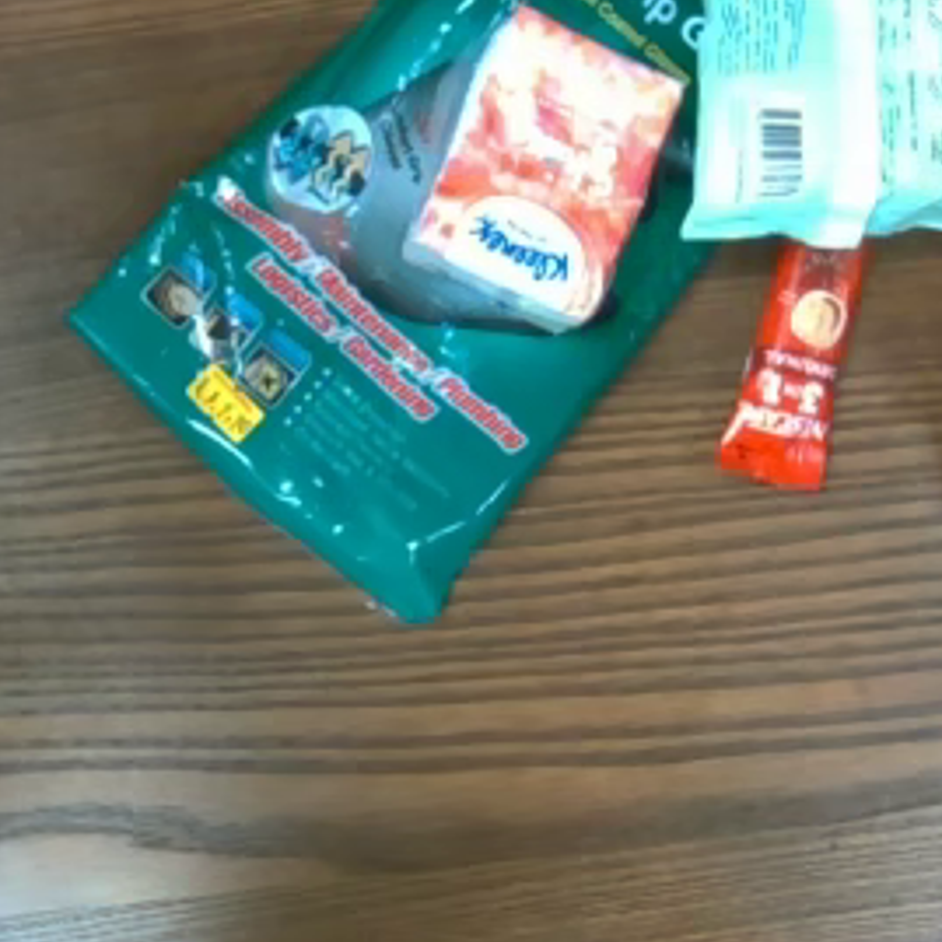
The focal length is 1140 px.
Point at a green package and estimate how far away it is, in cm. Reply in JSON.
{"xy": [383, 295], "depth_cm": 32.6}
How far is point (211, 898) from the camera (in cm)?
37.2
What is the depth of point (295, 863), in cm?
37.1
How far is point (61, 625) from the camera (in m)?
0.362
